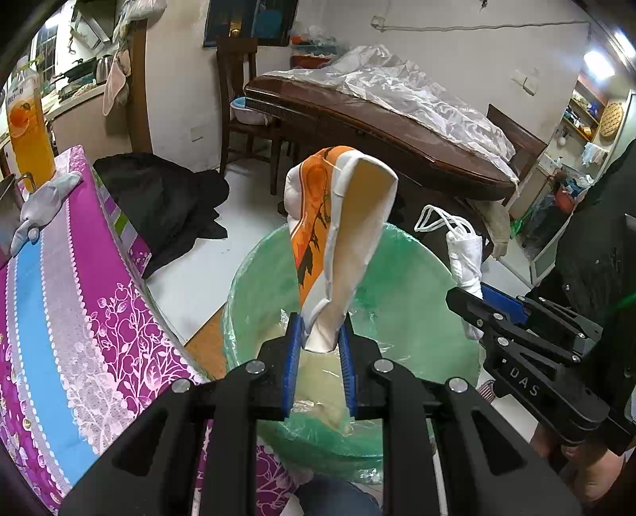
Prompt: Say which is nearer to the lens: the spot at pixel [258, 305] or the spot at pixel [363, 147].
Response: spot at pixel [258, 305]

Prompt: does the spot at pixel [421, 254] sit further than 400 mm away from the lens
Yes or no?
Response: no

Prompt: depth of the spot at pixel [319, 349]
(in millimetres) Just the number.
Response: 103

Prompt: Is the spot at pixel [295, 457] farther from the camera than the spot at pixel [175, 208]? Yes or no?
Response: no

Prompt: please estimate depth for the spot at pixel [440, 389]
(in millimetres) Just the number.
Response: 65

